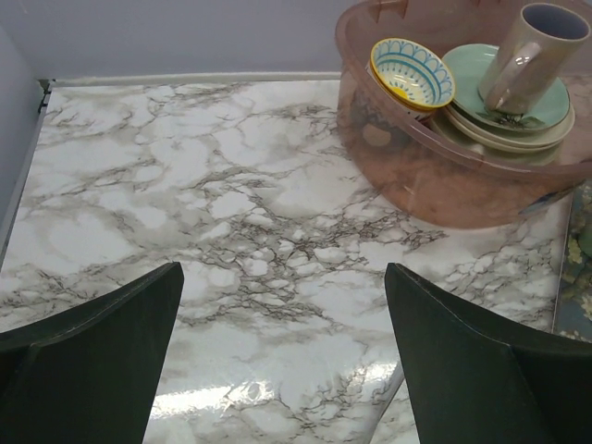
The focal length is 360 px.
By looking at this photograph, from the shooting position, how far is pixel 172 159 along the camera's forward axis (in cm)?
51.3

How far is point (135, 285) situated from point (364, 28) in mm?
486

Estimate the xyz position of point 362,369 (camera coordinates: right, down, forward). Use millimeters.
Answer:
(68, 154, 387)

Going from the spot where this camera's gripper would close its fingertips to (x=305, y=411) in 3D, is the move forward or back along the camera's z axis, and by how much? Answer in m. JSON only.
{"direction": "forward", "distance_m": 0.213}

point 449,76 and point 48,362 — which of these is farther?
point 449,76

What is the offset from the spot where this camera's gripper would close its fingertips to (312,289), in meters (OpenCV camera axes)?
(0.023, 0.056, 0.281)

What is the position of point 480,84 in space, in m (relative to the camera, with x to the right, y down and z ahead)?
(0.267, -0.208, 0.527)

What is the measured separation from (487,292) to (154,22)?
60.6 cm

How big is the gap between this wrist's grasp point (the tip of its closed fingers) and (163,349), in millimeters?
53

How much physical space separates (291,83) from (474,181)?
1.207 ft

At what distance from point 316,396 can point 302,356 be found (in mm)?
42

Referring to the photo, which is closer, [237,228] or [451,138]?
[237,228]

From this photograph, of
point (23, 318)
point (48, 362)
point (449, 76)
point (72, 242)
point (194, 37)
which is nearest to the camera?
point (48, 362)

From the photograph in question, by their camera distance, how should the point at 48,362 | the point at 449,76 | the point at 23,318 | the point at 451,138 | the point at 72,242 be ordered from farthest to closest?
the point at 451,138 → the point at 449,76 → the point at 72,242 → the point at 23,318 → the point at 48,362

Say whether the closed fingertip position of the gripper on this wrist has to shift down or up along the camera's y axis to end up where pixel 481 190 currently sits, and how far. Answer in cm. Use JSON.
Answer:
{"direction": "up", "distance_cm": 5.9}

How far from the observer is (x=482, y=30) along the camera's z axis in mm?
582

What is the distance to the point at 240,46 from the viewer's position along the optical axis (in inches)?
23.42

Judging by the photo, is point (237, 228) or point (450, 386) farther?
point (237, 228)

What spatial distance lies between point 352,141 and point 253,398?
13.54 inches

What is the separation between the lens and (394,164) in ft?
1.415

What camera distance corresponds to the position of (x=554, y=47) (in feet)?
1.417

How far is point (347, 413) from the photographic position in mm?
364

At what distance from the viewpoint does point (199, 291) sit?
0.417 meters

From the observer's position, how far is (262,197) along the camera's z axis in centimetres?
49.2

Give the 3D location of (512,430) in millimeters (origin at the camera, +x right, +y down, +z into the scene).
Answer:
(39, 37, 66)

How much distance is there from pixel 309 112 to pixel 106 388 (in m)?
0.548

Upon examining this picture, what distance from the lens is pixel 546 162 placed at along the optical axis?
20.90 inches
